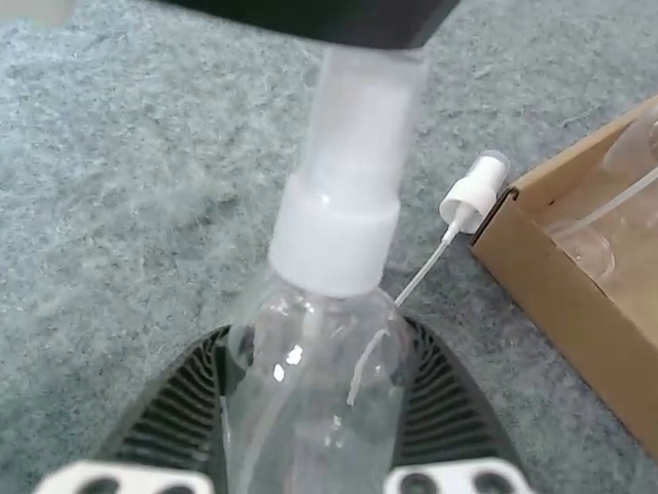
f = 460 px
The extra depth of the point at (46, 32) over the point at (43, 217) is six centimetres.
The depth gap between the point at (183, 451) and the farther point at (103, 78) is nineteen centimetres.
The point at (169, 379) sits ten centimetres from the camera.
The image puts the point at (372, 190) at a depth of ten centimetres.
In camera coordinates, the point at (296, 259) has a depth of ten centimetres.
